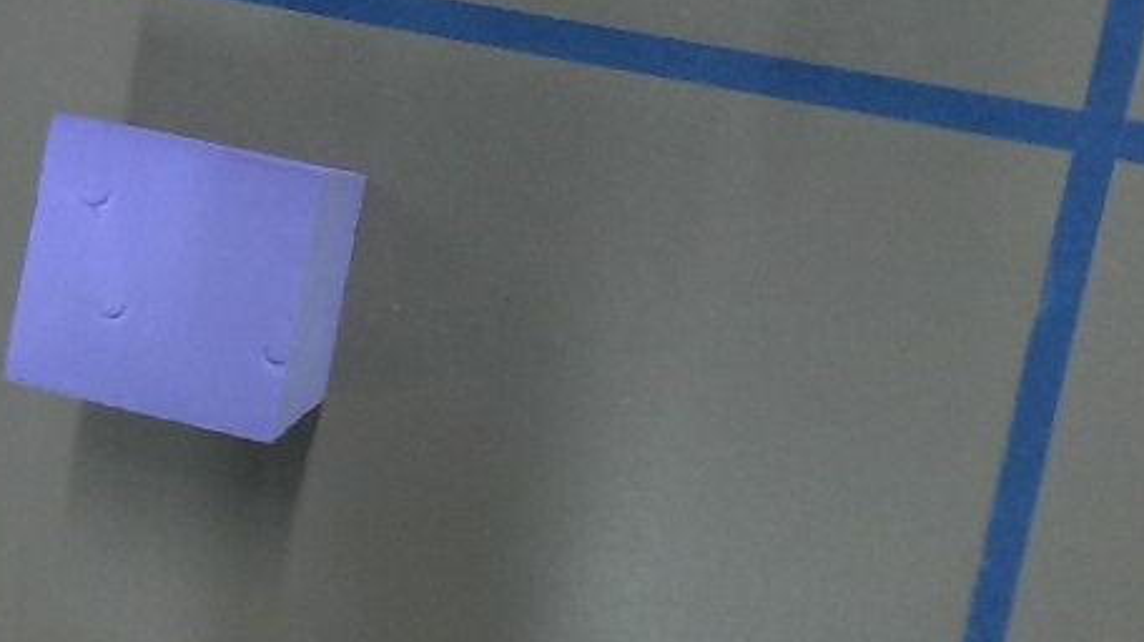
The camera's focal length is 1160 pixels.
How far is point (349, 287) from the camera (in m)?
0.303
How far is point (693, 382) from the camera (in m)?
0.293
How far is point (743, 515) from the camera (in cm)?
29.3
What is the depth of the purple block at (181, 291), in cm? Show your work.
Physical size ≈ 6.0 cm
Edges: (156, 416), (211, 143)
Apparent size = √((211 − 156)² + (416 − 143)²) = 278 px
Depth = focal length × physical size ÷ apparent size = 1160 × 6.0 ÷ 278 = 25.0 cm
